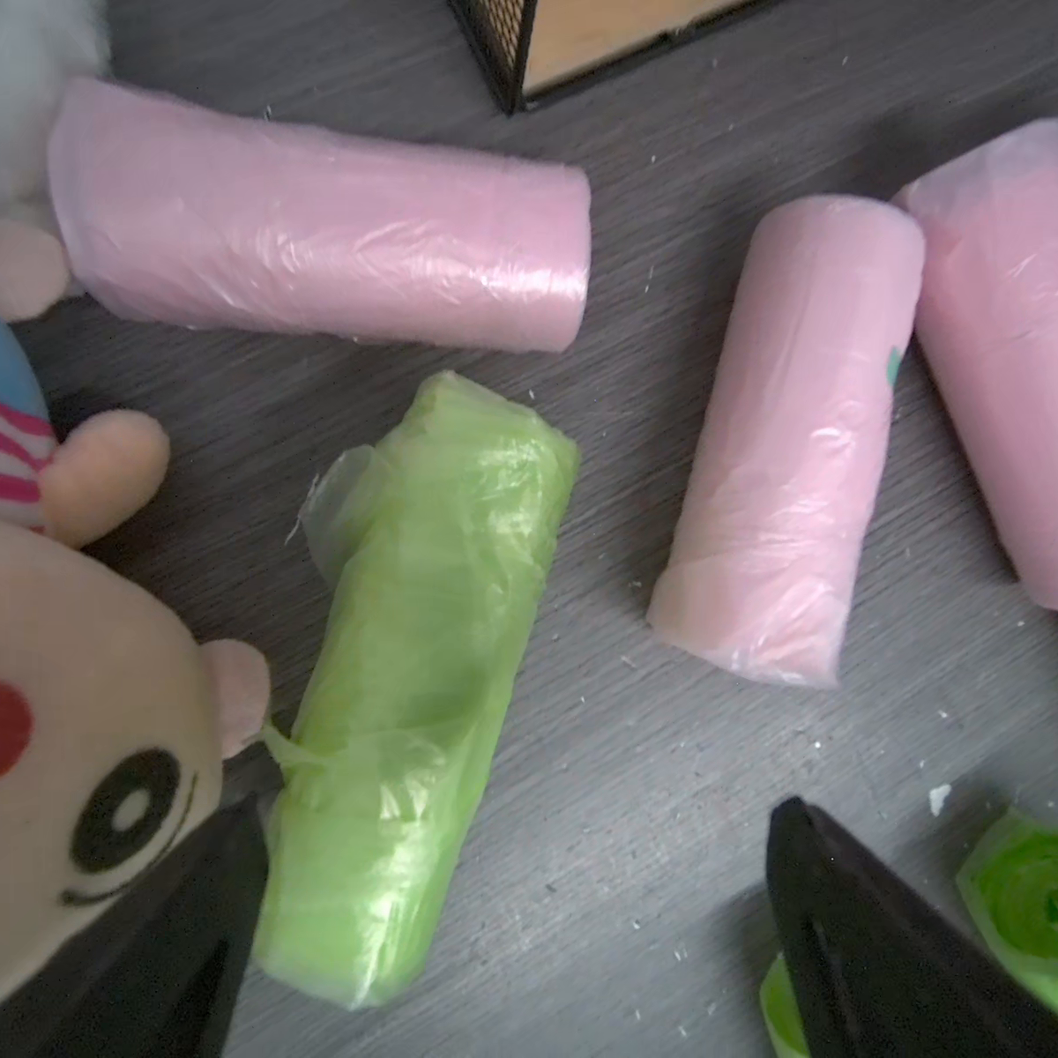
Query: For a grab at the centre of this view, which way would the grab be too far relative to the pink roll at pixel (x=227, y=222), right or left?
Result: Right.
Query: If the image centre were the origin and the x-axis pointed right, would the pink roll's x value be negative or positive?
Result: Negative.
